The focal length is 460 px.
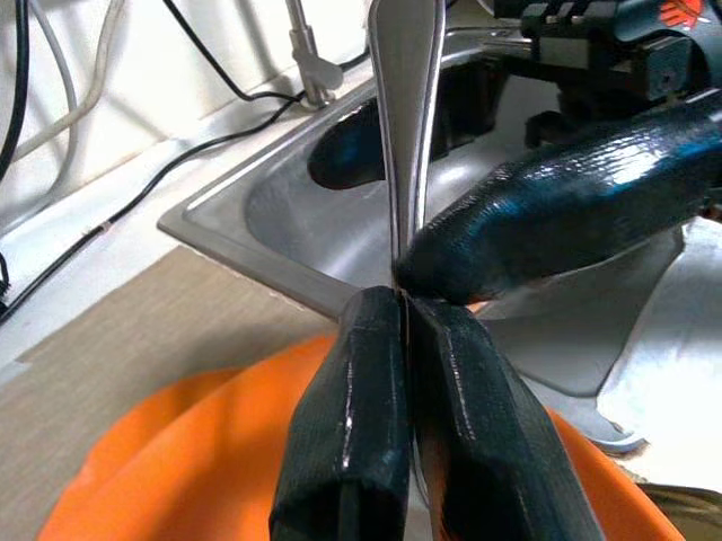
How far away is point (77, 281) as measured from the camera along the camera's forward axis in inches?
15.43

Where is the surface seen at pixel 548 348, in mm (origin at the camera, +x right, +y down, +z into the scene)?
(98, 40, 244)

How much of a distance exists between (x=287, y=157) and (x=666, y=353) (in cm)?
40.0

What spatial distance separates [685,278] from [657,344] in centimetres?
5.4

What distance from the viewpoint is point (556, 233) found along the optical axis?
88mm

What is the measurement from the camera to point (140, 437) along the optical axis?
0.236 meters

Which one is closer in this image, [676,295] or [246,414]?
[246,414]

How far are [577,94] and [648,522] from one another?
124mm

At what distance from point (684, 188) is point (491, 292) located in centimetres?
4.2

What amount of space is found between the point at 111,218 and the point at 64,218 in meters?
0.039

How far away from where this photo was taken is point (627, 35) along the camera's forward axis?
0.113 metres

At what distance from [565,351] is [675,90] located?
0.507ft

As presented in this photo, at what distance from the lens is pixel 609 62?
0.396 feet

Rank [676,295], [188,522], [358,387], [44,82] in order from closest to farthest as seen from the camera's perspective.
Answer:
[358,387]
[188,522]
[676,295]
[44,82]

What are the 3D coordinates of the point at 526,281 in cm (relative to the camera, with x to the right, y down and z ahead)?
(3.3, 0.1, 9.5)

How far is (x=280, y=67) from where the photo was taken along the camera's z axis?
0.579m

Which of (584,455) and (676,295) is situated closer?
(584,455)

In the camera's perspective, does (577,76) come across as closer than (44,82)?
Yes

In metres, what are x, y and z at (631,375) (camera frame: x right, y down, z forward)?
(0.129, 0.050, 0.222)

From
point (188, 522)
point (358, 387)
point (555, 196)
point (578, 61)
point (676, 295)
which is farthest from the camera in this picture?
point (676, 295)

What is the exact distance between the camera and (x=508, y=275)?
9.2cm

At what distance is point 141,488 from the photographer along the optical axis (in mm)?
175

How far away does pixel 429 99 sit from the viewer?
11.1cm
